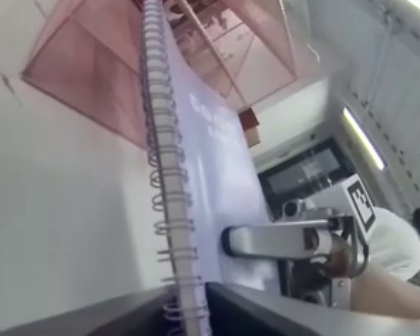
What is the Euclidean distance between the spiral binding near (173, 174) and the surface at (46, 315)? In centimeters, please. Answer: about 13.1 cm
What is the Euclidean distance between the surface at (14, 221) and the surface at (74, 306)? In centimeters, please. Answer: about 7.5 cm
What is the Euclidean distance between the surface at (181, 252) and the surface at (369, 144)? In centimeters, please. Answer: about 396.7 cm
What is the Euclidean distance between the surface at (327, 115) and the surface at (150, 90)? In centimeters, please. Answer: about 502.6 cm
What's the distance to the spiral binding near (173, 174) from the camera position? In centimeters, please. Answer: about 8.5 cm
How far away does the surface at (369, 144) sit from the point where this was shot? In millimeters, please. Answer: about 3069 mm
